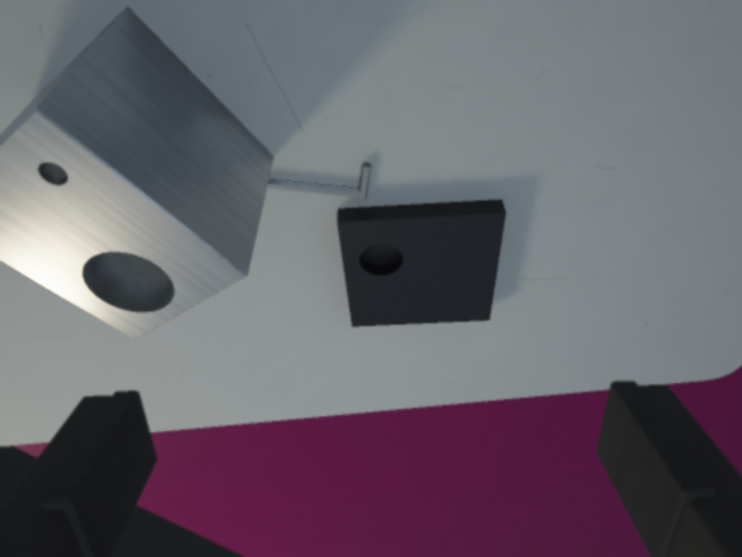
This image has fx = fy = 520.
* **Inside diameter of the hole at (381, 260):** 0.019 metres
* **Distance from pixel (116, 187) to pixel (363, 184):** 0.096 metres
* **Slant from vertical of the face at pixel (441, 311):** 90 deg
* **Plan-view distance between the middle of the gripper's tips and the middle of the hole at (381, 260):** 0.047 metres
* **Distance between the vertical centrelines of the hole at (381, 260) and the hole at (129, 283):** 0.088 metres
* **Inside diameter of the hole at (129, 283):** 0.026 metres
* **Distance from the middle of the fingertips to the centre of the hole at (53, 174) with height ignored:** 0.086 metres
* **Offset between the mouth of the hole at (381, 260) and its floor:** 0.007 metres
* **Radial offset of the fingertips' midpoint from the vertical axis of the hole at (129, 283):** 0.073 metres
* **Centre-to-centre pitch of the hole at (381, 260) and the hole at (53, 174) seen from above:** 0.116 metres
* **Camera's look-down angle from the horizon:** 44 deg
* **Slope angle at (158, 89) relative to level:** 90 deg
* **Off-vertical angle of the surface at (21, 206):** 90 deg
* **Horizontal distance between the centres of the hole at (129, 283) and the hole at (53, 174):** 0.039 metres
